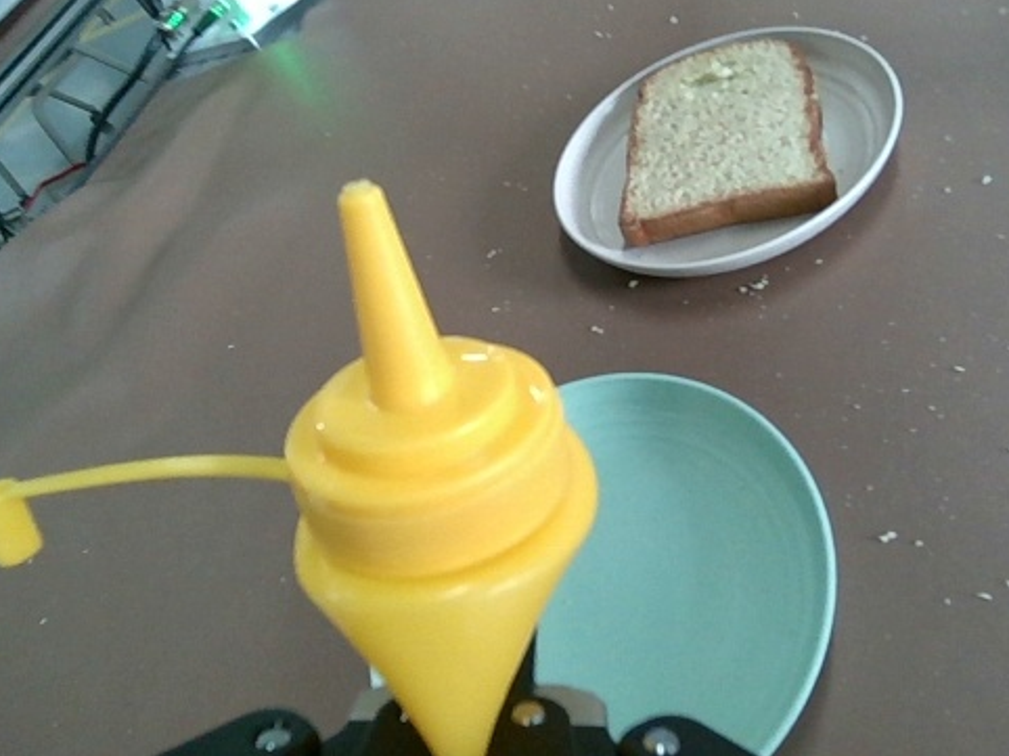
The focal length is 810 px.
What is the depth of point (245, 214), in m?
0.702
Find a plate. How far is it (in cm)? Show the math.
Location: (861, 93)
Opposite edges: (559, 220), (899, 84)
Size in the image = √((899 − 559)² + (220 − 84)²) = 366 px
Real size ≈ 19.8 cm
Distance from the camera = focal length × real size ÷ size in the image = 810 × 19.8 ÷ 366 = 43.8 cm
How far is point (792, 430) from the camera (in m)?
0.358
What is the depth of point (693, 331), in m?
0.416
